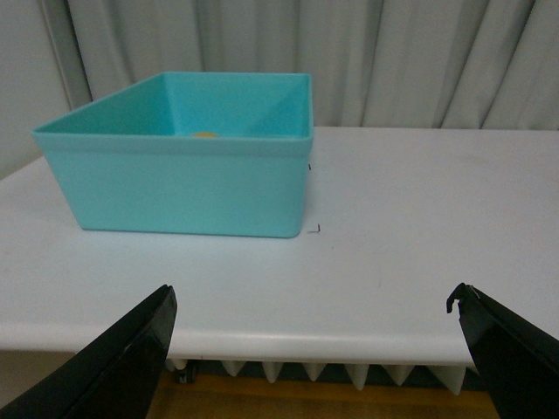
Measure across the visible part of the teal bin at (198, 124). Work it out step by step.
True span ≈ 24.3 cm
Opposite edges: (42, 149), (308, 156)
Apparent span = √((308 - 42)² + (156 - 149)²) = 266 px
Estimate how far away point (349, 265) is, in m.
0.332
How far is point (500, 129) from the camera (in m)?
0.657
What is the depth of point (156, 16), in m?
0.572
